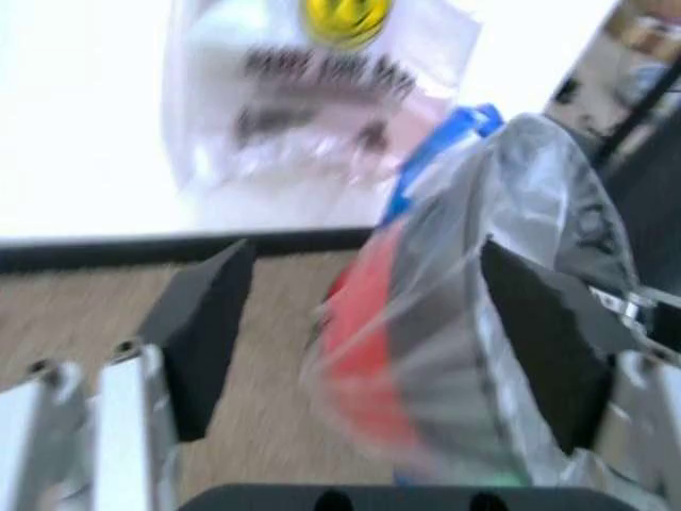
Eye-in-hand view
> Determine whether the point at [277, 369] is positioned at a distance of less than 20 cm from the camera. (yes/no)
no
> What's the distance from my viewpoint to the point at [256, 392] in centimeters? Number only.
52.5
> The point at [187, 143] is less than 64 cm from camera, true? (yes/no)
yes
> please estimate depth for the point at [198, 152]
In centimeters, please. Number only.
38.0
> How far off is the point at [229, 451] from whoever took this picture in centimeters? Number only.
47.0
